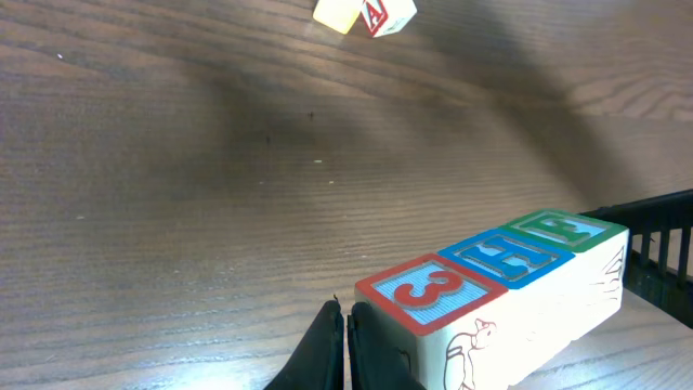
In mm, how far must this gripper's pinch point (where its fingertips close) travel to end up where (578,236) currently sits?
80

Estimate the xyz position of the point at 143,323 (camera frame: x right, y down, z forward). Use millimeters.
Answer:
(-114, 71, 194)

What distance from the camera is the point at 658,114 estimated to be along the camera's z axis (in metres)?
0.468

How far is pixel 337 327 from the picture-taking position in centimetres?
8.0

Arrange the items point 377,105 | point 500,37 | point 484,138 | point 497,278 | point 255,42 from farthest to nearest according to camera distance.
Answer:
point 500,37
point 484,138
point 377,105
point 255,42
point 497,278

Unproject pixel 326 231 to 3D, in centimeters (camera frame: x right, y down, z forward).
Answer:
(-1.5, 2.5, 24.7)

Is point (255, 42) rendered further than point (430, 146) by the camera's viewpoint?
No

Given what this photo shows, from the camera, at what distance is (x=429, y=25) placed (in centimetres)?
32.7

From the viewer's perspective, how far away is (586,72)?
16.45 inches

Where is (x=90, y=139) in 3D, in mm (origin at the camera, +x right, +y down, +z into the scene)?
(-149, -33, 201)

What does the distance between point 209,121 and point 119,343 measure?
5.47 inches

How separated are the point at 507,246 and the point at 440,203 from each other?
7.21 inches

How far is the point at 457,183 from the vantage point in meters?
0.303

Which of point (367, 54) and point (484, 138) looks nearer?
point (367, 54)

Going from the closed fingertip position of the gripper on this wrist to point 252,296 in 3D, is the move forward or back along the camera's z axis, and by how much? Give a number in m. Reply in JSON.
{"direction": "forward", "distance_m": 0.125}

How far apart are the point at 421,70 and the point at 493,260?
247 millimetres

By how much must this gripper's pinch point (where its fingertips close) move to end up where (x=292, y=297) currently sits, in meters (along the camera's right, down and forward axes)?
(-0.035, 0.033, 0.134)

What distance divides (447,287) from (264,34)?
0.772 feet

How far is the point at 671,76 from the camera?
0.504 m

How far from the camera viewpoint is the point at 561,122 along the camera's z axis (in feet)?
1.244

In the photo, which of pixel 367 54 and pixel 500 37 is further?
pixel 500 37

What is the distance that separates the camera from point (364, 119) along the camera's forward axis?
0.278 metres

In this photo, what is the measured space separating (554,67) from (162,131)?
0.406 meters

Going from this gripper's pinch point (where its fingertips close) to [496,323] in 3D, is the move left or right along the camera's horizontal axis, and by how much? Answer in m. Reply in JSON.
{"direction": "right", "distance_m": 0.038}

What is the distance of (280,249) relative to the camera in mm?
233

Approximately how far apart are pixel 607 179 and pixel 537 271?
0.386 m

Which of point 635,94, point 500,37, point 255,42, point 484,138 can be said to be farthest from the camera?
point 635,94
